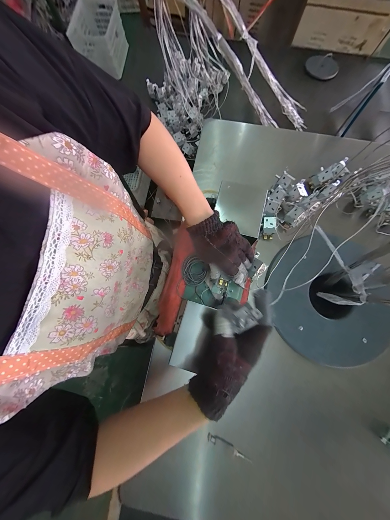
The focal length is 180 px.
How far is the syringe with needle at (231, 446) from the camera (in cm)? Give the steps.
Edges: (207, 434), (250, 460)
Real size ≈ 10.8 cm
Size in the image = sqrt((250 - 207)^2 + (460 - 434)^2) = 50 px
Distance = focal length * real size / size in the image = 180 * 10.8 / 50 = 38.9 cm
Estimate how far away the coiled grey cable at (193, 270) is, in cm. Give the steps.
Edges: (194, 255), (194, 285)
Real size ≈ 7.6 cm
Size in the image = 285 - 255 = 30 px
Distance = focal length * real size / size in the image = 180 * 7.6 / 30 = 45.6 cm
